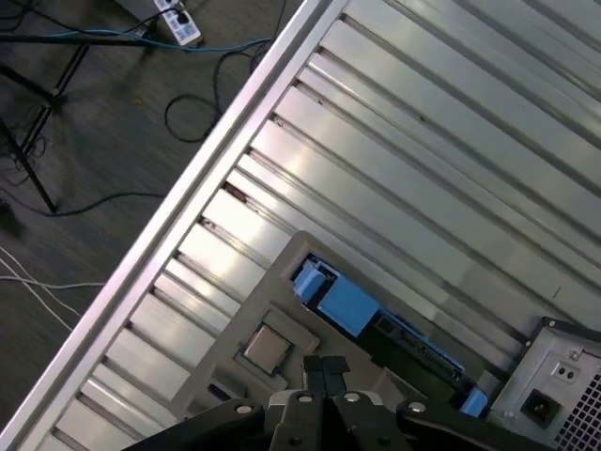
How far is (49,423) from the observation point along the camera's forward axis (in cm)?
34.4

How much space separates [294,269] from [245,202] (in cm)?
8.9

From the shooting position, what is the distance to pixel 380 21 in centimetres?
36.3

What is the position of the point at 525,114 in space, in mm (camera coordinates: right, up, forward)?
(223, 113, 362)

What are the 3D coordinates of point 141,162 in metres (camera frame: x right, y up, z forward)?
(-0.506, 0.218, 1.198)

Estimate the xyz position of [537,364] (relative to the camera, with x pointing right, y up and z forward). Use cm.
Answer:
(22.1, -12.4, 34.0)

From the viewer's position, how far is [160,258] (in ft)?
1.155

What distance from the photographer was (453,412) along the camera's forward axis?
10.7 centimetres

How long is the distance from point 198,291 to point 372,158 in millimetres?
209

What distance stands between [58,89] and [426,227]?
129.0 cm

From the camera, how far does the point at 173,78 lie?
3.963 ft

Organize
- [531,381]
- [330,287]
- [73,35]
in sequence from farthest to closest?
[73,35] > [531,381] > [330,287]

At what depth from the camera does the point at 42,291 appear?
3.877 ft

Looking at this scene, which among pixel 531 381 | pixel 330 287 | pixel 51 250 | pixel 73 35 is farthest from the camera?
pixel 51 250

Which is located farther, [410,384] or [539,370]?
[539,370]

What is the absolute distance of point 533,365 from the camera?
0.340m

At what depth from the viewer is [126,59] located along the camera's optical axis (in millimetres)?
1207

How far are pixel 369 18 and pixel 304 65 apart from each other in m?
0.079

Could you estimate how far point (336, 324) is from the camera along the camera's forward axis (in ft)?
0.635

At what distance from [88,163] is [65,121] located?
156 mm

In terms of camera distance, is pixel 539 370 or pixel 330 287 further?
pixel 539 370

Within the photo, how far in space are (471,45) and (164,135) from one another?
3.410ft

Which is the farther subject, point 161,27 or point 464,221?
point 161,27
